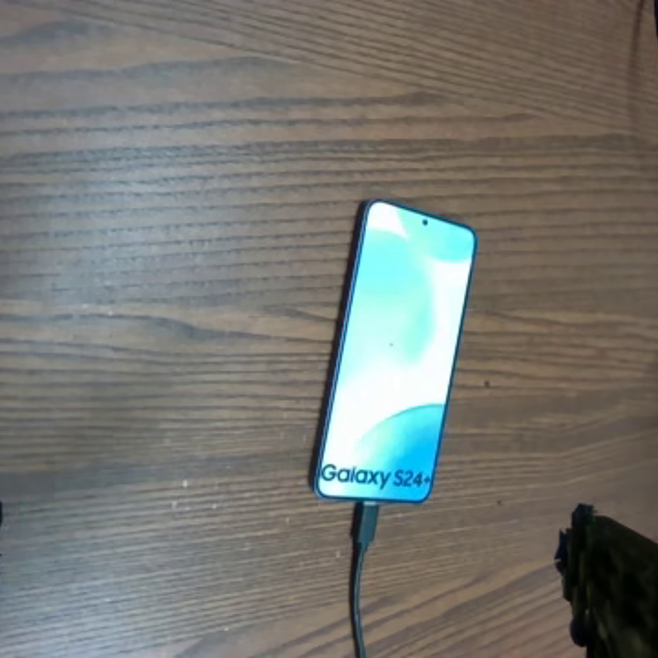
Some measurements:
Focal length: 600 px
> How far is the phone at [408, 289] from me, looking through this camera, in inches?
12.5 in
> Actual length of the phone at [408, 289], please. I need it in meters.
0.156 m
